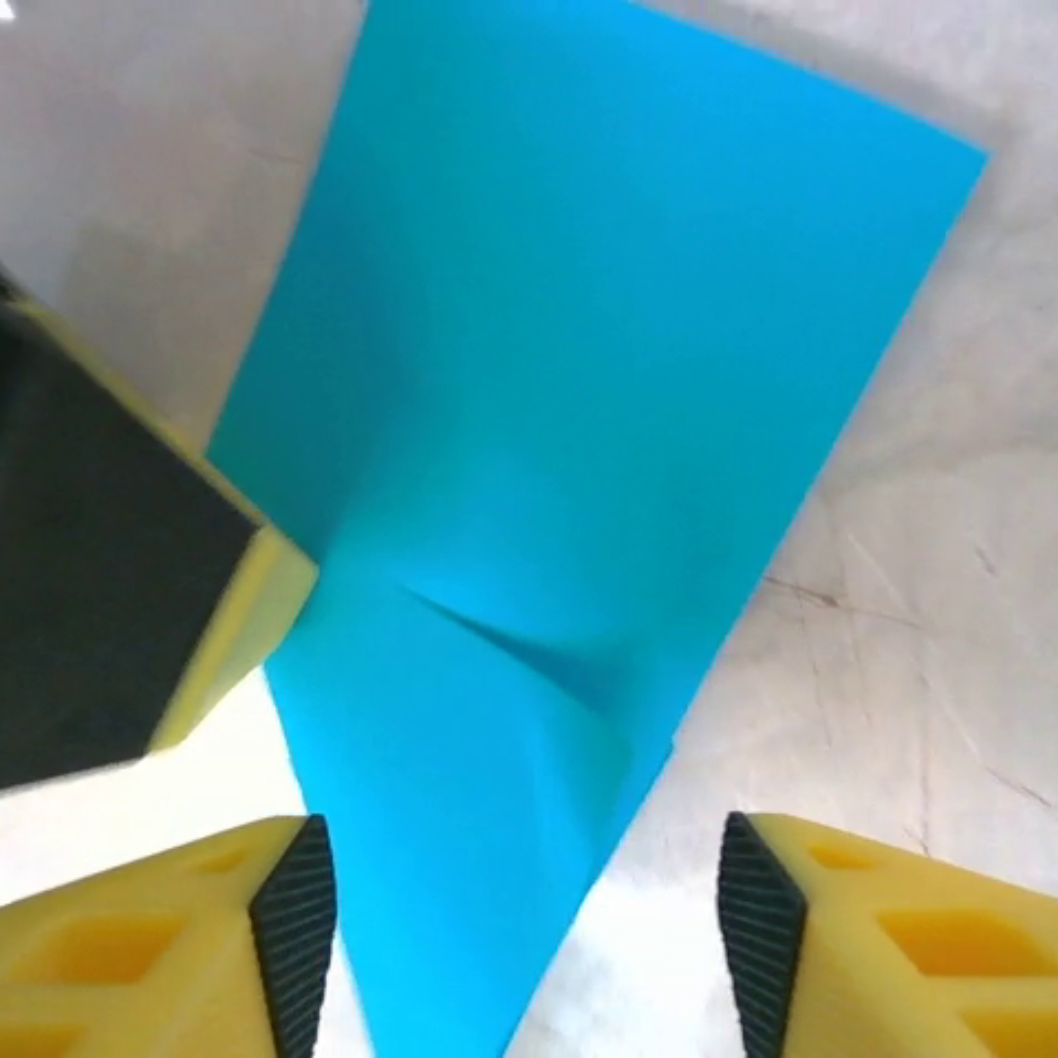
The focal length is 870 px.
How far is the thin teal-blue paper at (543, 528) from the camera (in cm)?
14.7
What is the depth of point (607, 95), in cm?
13.3
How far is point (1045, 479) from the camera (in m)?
0.127
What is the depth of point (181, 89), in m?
0.147
